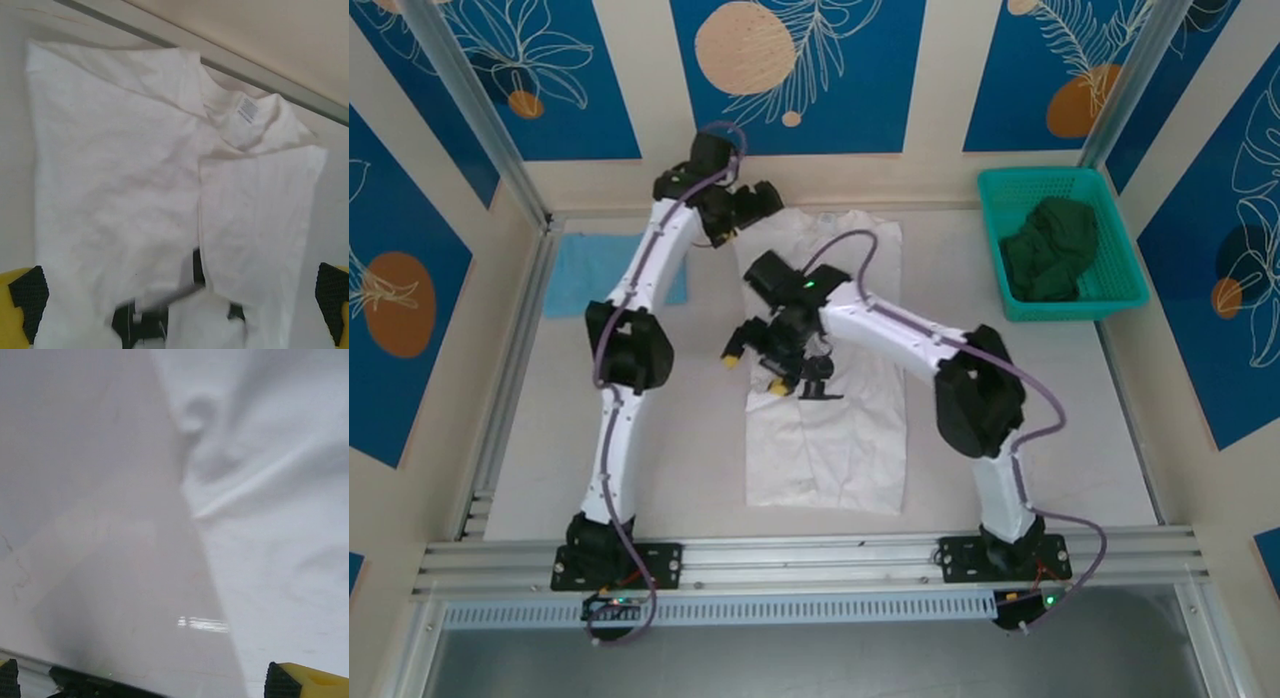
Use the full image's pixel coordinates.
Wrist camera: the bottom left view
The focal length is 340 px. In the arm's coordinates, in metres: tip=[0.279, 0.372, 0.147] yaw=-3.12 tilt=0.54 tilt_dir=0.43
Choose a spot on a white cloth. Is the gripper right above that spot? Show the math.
White cloth: at (313, 479)
Going straight down, the gripper lands at: (261, 486)
Gap right in the picture ≈ 0.023 m
Gap up in the picture ≈ 0.011 m
Picture right, in the arm's axes = (cos(yaw), sin(yaw)) = (cos(-3.12), sin(-3.12)) = (-1.000, -0.022)
Picture up, in the arm's axes = (-sin(yaw), cos(yaw)) = (0.022, -1.000)
Move = gap right · picture right + gap up · picture up = 0.023 · (-1.000, -0.022) + 0.011 · (0.022, -1.000) = (-0.023, -0.012) m
New position = tip + move = (0.279, 0.372) + (-0.023, -0.012) = (0.256, 0.360) m
Distance to move = √((-0.023)² + (-0.012)²) = 0.026 m
Lined up (within 0.02 m)? 0.026 ≥ 0.02, so no
